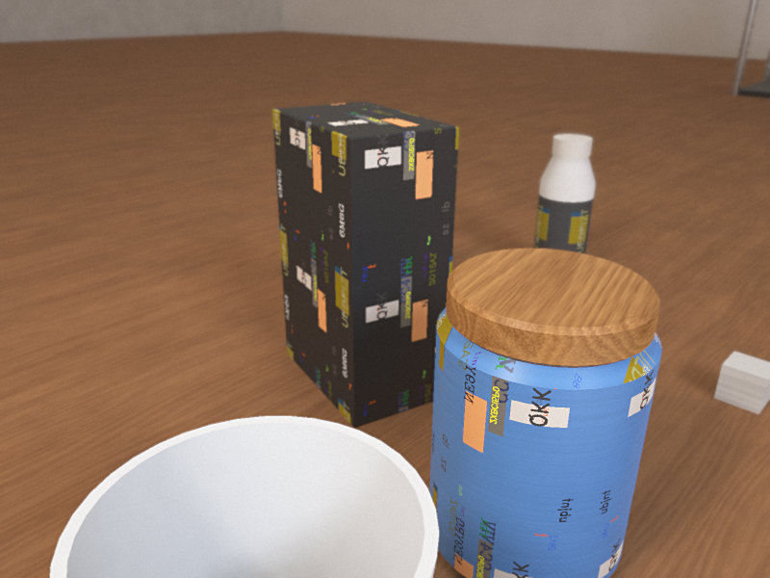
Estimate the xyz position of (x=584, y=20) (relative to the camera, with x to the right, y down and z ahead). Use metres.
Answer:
(0.898, -1.205, 2.977)

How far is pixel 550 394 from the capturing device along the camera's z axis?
216 millimetres

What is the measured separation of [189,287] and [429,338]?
0.823 ft

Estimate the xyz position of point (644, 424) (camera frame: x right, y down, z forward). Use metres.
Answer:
(0.094, 0.049, 0.239)

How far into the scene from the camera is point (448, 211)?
342 millimetres

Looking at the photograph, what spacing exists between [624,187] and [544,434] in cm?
67.5

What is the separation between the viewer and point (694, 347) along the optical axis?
450mm

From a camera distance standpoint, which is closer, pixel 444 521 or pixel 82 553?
pixel 82 553

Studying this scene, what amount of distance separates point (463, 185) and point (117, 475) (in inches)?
28.09

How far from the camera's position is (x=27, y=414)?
1.224ft

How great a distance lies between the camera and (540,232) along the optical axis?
54.9 centimetres

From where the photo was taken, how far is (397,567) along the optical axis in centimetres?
16.5

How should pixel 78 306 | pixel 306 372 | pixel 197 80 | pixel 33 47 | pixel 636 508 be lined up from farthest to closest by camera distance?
pixel 33 47
pixel 197 80
pixel 78 306
pixel 306 372
pixel 636 508

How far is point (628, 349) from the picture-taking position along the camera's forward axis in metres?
0.218

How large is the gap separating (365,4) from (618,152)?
3.156 meters

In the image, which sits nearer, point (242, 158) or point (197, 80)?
point (242, 158)

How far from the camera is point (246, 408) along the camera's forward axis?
0.380m
